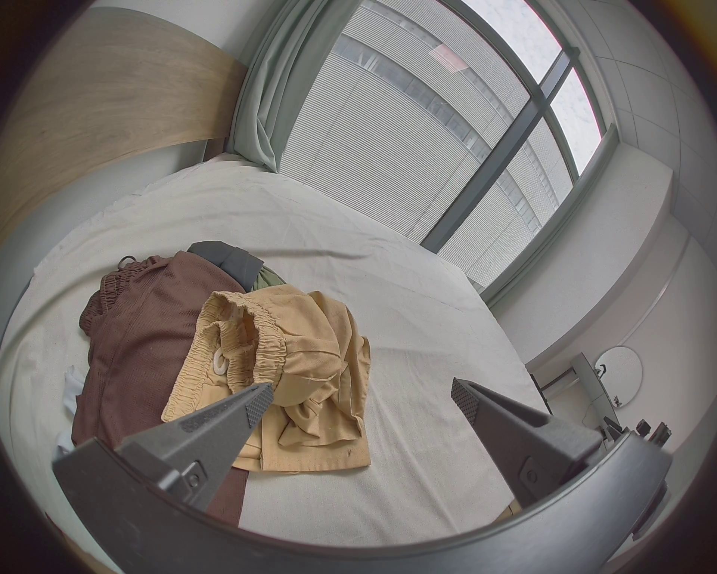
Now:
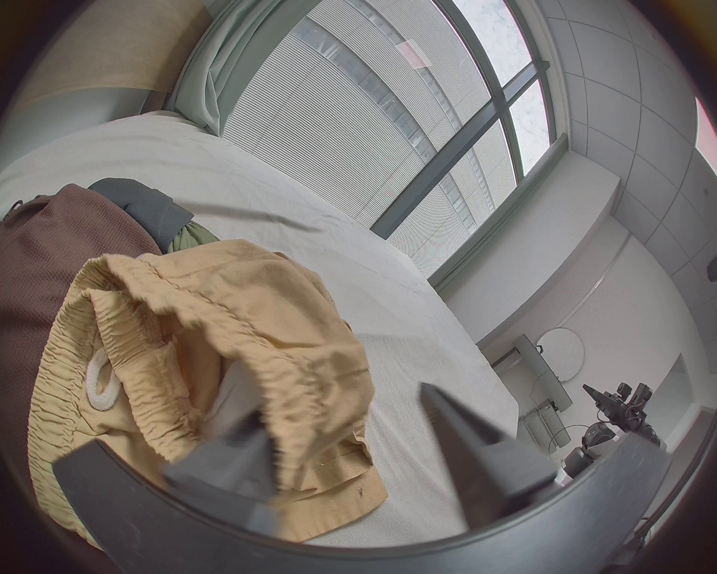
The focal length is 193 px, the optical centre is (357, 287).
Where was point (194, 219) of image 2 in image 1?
[264, 264]
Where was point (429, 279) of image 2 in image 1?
[485, 291]
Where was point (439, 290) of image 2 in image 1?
[495, 302]
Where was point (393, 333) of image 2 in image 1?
[416, 348]
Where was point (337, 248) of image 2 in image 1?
[378, 272]
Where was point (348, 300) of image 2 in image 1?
[379, 319]
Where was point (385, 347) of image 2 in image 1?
[404, 359]
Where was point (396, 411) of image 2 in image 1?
[399, 410]
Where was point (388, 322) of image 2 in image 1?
[414, 338]
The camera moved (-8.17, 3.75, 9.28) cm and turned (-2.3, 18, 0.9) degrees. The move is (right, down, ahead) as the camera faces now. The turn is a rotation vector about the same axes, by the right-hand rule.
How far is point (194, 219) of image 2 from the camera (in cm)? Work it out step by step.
In image 1: (264, 264)
Lens distortion: too large to triangulate
Depth by eye ≈ 23.7 cm
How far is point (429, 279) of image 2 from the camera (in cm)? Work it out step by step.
In image 1: (485, 291)
Lens distortion: too large to triangulate
Depth by eye ≈ 210.9 cm
